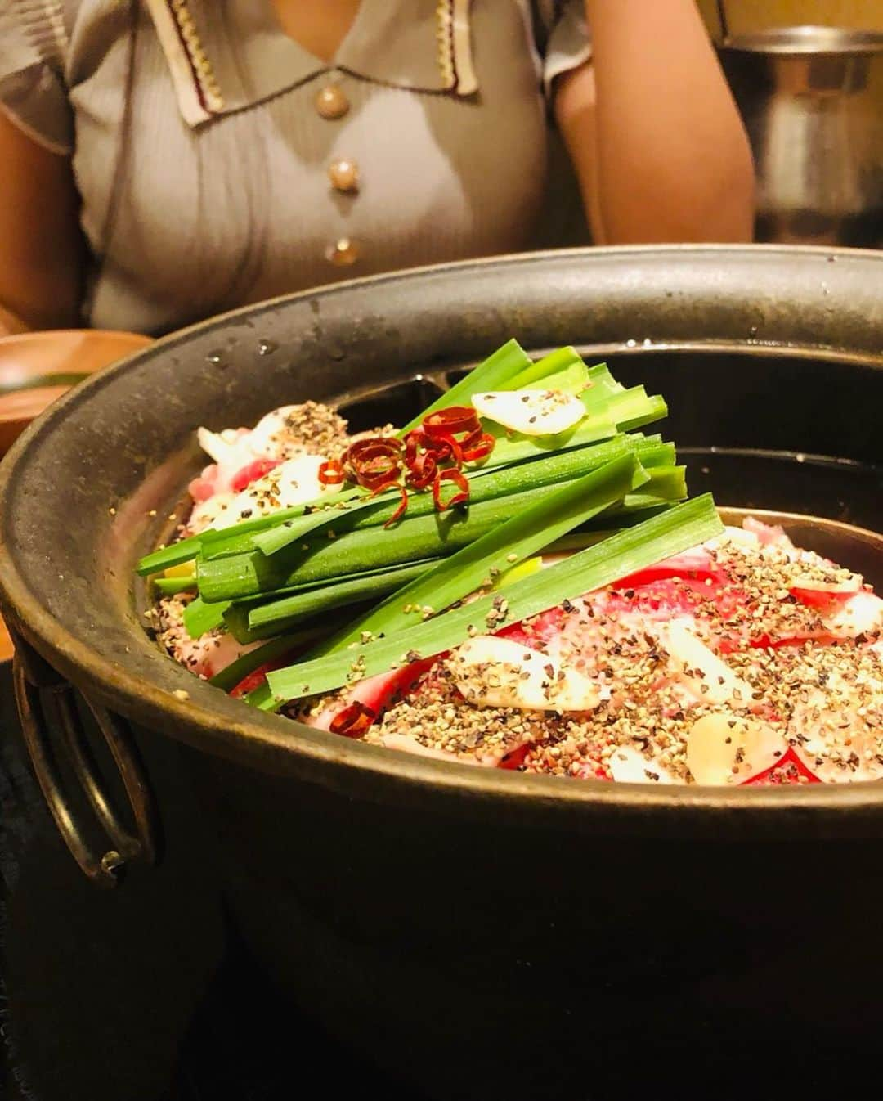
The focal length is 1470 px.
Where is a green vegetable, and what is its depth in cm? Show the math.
Pixel: (520, 599)
Edges: (256, 702), (714, 516)
Apparent size = sqrt((714 - 256)^2 + (702 - 516)^2) = 494 px
Actual size ≈ 8.4 cm
Depth = focal length * actual size / apparent size = 1470 * 8.4 / 494 = 25.0 cm
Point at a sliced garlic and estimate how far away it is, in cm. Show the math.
Pixel: (517, 677)
Edges: (448, 659), (598, 698)
Apparent size = sqrt((598 - 448)^2 + (698 - 659)^2) = 155 px
Actual size ≈ 2.4 cm
Depth = focal length * actual size / apparent size = 1470 * 2.4 / 155 = 22.8 cm
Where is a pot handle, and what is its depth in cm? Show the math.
Pixel: (65, 721)
Edges: (16, 638), (129, 862)
Apparent size = sqrt((129 - 16)^2 + (862 - 638)^2) = 251 px
Actual size ≈ 4.0 cm
Depth = focal length * actual size / apparent size = 1470 * 4.0 / 251 = 23.4 cm
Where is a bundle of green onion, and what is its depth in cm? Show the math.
Pixel: (446, 547)
Edges: (190, 631), (670, 451)
Apparent size = sqrt((670 - 190)^2 + (631 - 451)^2) = 513 px
Actual size ≈ 8.9 cm
Depth = focal length * actual size / apparent size = 1470 * 8.9 / 513 = 25.5 cm
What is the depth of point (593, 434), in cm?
26.5
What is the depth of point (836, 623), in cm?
25.5
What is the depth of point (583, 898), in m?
0.202
